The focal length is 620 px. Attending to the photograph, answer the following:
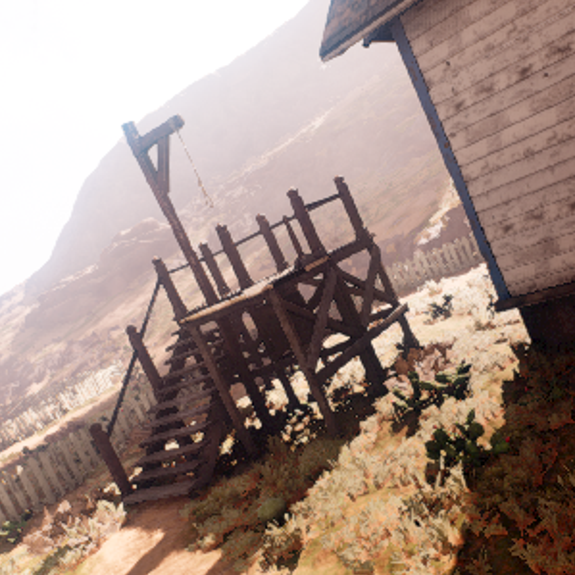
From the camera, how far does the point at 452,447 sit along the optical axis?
238 inches

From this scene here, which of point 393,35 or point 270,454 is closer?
point 393,35

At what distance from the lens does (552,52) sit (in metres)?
6.73

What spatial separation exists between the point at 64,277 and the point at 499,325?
6182cm

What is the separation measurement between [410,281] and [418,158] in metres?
21.9

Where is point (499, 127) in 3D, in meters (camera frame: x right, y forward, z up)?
(2.65, 7.41, 1.98)

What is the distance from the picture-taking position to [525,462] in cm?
545

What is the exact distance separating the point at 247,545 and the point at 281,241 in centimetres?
3382

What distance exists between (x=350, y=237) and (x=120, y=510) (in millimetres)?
22900

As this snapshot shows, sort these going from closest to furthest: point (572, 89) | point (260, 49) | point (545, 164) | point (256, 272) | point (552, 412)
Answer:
point (552, 412) → point (572, 89) → point (545, 164) → point (256, 272) → point (260, 49)

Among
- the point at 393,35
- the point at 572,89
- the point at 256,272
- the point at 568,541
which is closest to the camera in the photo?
the point at 568,541

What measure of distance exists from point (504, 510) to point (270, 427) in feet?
18.7

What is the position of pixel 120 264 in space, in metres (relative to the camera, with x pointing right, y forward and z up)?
(-13.72, 54.24, 1.89)

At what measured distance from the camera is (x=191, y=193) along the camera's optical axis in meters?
66.6

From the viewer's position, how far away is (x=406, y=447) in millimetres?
7148

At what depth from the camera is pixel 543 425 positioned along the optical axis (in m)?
6.12

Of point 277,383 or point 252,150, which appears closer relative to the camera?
point 277,383

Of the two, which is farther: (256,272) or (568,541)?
(256,272)

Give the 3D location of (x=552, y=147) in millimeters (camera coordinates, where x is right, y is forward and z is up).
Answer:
(3196, 7061, 1679)

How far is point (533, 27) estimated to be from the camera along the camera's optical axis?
22.3ft

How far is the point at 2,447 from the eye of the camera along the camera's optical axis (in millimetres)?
25768

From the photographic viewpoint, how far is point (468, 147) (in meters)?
7.78

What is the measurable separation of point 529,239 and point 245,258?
37.4 metres
